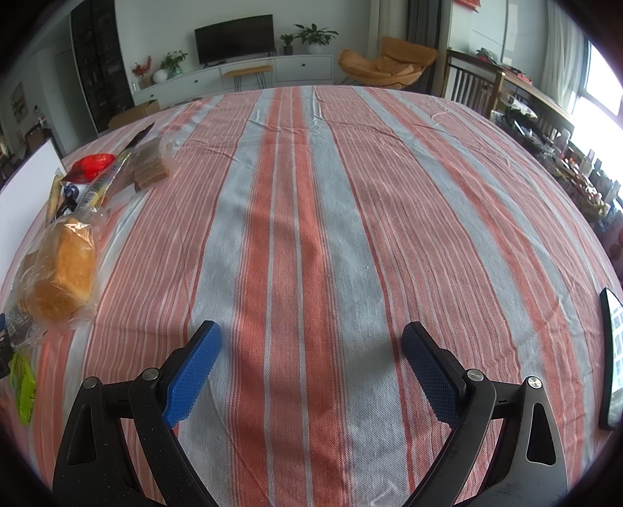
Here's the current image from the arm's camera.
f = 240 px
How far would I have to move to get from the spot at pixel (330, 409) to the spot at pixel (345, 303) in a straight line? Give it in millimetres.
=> 54 mm
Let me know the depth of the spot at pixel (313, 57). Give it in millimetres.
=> 1818 mm
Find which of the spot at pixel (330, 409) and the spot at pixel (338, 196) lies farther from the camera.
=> the spot at pixel (338, 196)
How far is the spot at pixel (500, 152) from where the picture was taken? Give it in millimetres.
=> 254 mm
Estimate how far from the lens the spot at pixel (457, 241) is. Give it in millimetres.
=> 148 mm
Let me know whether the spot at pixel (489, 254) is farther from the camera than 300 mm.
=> no
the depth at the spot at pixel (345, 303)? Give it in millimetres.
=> 123 mm
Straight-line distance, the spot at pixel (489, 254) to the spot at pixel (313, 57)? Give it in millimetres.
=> 2651 mm
